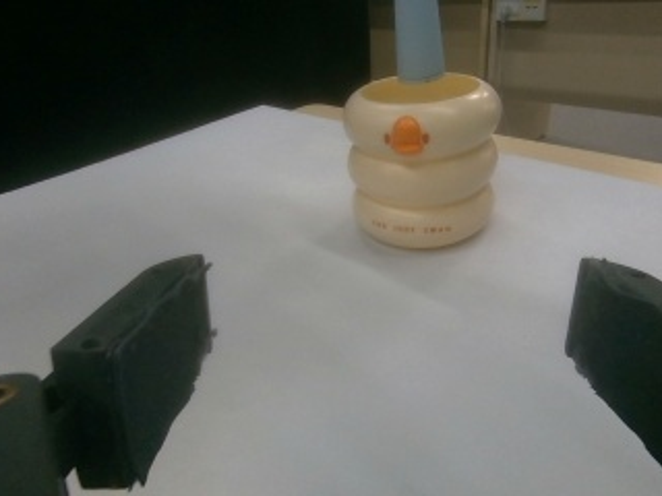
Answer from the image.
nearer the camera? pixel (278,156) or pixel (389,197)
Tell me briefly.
Pixel (389,197), I think.

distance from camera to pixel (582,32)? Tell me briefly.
Depth: 1359 millimeters.

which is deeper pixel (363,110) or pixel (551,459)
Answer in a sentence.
My answer is pixel (363,110).

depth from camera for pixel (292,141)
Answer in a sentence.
It's about 520 millimeters away.

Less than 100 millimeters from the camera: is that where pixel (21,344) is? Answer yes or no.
No.

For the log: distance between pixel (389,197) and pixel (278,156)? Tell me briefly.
231 millimeters

